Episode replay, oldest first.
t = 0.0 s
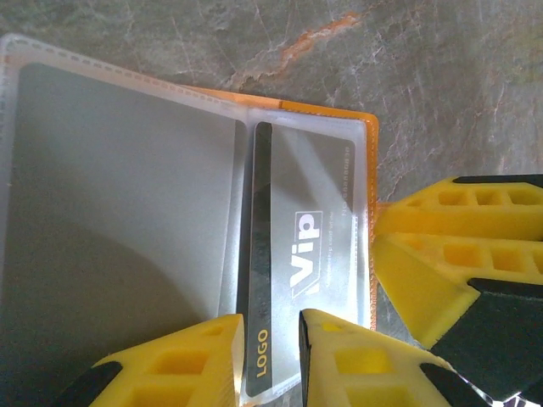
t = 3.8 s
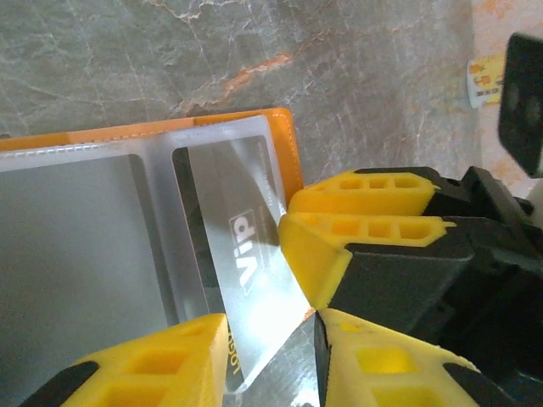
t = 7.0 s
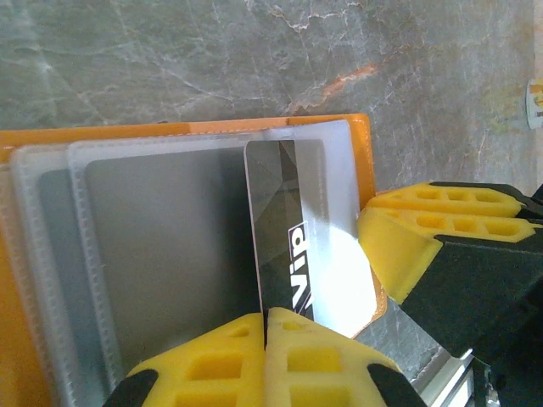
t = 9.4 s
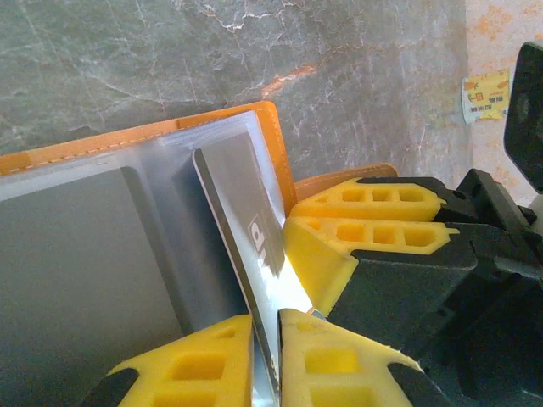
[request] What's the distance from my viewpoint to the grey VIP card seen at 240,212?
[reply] 4.1 inches
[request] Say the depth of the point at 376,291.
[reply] 4.5 inches
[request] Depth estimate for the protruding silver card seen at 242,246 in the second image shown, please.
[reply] 5.0 inches
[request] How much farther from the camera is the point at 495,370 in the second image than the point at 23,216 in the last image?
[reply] 1.3 inches
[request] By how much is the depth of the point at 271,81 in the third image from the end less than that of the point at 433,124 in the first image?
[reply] 1.6 inches
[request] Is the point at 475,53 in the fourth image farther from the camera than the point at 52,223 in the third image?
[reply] Yes
